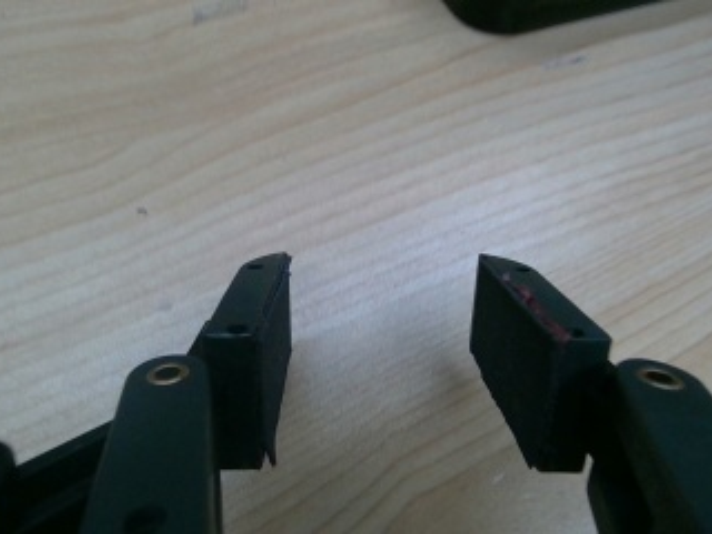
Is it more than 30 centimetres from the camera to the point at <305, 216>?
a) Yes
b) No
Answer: b
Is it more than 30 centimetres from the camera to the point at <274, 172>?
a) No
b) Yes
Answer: a
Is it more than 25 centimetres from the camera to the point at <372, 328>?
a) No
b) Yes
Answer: a
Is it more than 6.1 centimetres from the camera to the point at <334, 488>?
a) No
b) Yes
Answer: b
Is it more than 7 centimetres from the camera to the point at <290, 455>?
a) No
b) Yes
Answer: b
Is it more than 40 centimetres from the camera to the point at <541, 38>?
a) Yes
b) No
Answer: b
